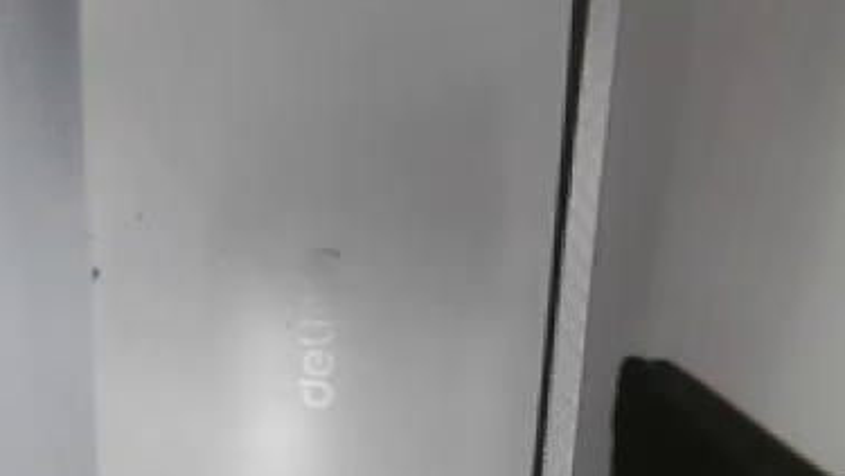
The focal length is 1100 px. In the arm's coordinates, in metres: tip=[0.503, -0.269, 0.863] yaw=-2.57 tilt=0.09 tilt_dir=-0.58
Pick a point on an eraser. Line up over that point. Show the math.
Eraser: at (318, 249)
Spot straight below the gripper: (285, 289)
Offset right in the image ~ 0.005 m
Offset up in the image ~ 0.006 m
Image right, in the arm's axes = (cos(yaw), sin(yaw)) = (cos(-2.57), sin(-2.57)) = (-0.841, -0.541)
Image up, in the arm's axes = (-sin(yaw), cos(yaw)) = (0.541, -0.841)
Move = offset right * image right + offset up * image up = 0.005 * (-0.841, -0.541) + 0.006 * (0.541, -0.841) = (-0.001, -0.008) m
Target = tip + move = (0.503, -0.269) + (-0.001, -0.008) = (0.502, -0.277) m
Distance to move = sqrt((-0.001)**2 + (-0.008)**2) = 0.008 m
Lined up already (within 0.02 m)? 0.008 < 0.02, so yes
